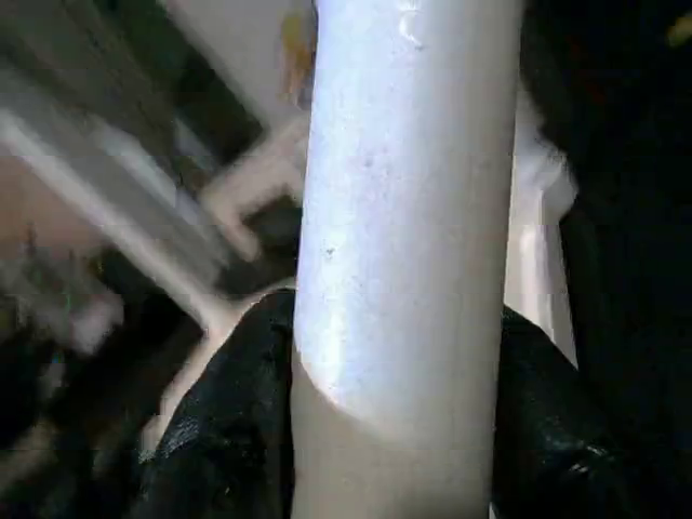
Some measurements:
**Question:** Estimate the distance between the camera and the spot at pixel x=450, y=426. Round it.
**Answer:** Roughly 0.07 metres

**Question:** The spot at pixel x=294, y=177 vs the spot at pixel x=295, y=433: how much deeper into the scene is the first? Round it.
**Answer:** Roughly 0.82 metres

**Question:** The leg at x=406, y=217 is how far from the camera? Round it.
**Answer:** Roughly 0.07 metres

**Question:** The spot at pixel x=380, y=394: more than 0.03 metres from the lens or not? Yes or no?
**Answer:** Yes

